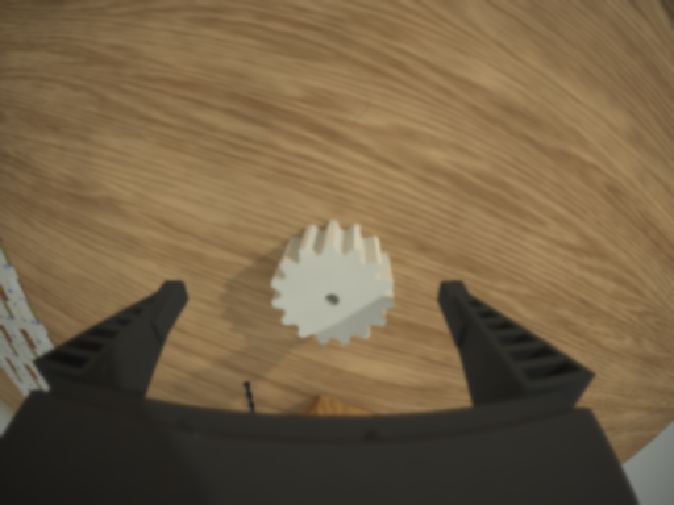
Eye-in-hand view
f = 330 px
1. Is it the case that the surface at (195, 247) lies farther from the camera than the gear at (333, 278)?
yep
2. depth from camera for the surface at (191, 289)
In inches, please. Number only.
6.2
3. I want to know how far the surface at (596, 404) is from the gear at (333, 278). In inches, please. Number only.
10.7
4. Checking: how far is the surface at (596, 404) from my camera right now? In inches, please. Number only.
7.9
